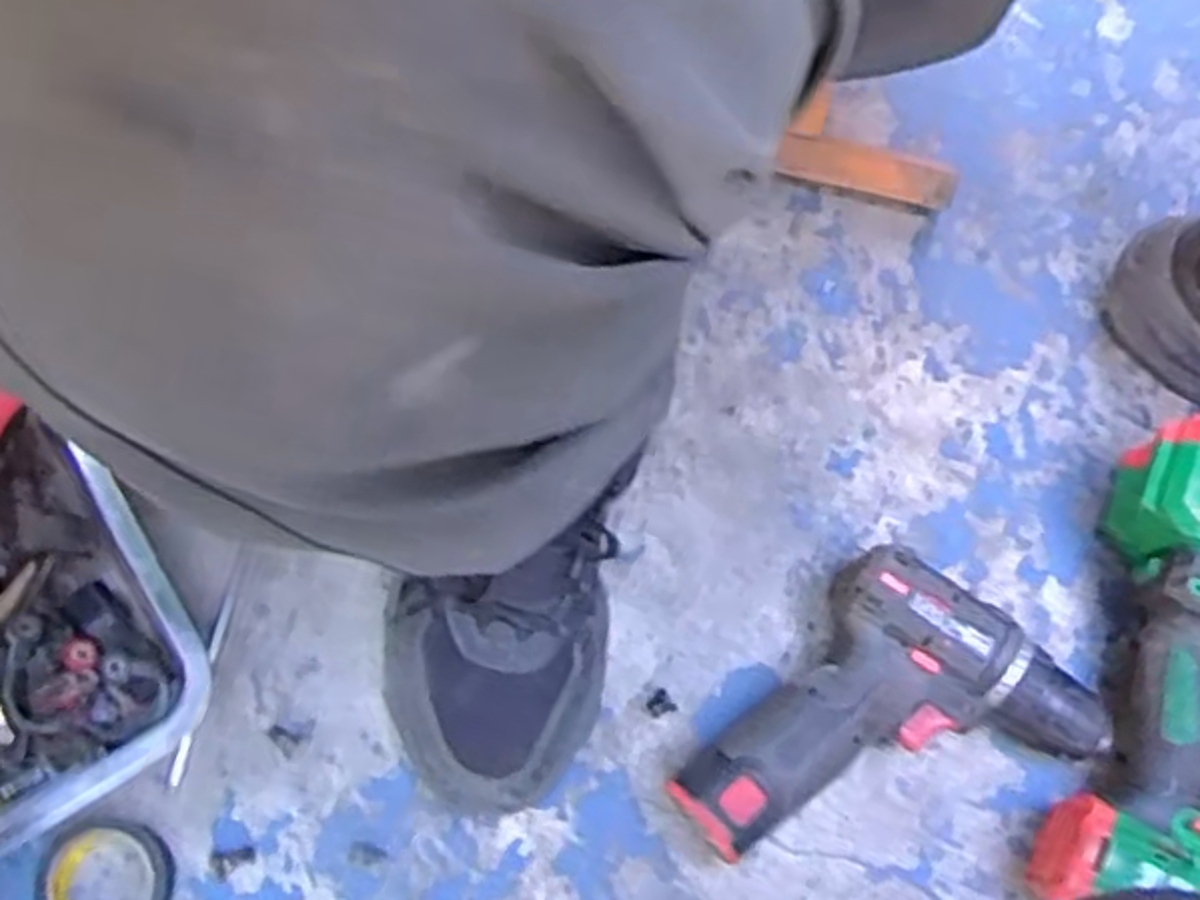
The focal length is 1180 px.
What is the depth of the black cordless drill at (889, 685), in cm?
60.2
